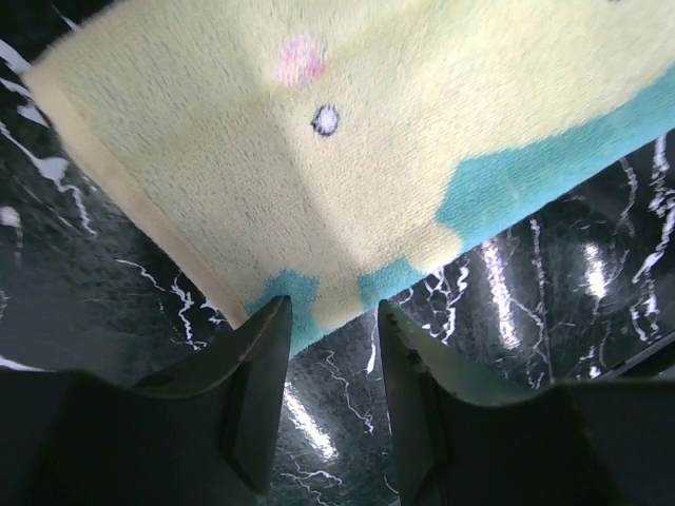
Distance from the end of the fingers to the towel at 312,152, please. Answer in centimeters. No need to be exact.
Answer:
My estimate: 6 cm.
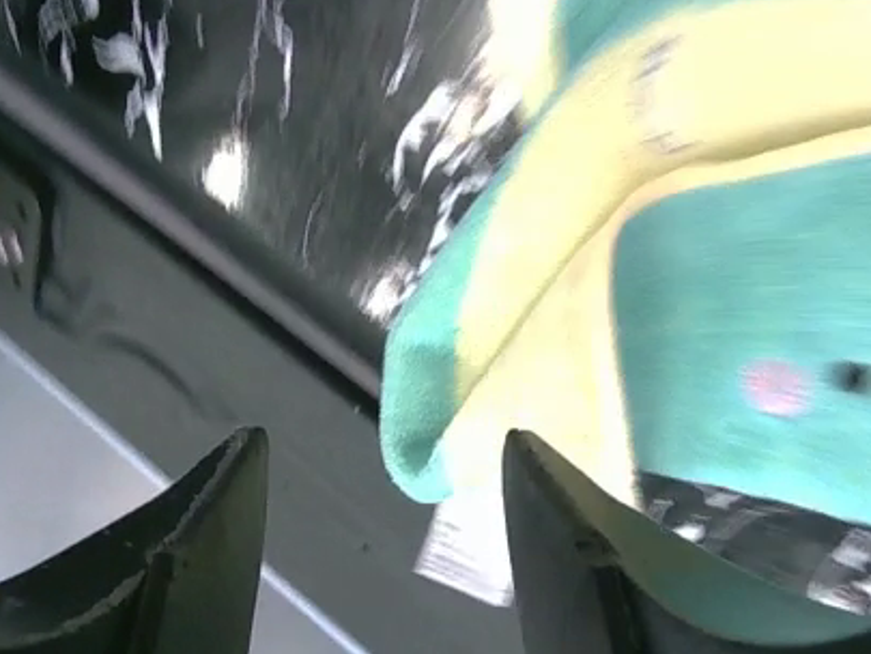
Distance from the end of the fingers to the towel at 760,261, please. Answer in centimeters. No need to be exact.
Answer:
My estimate: 11 cm.
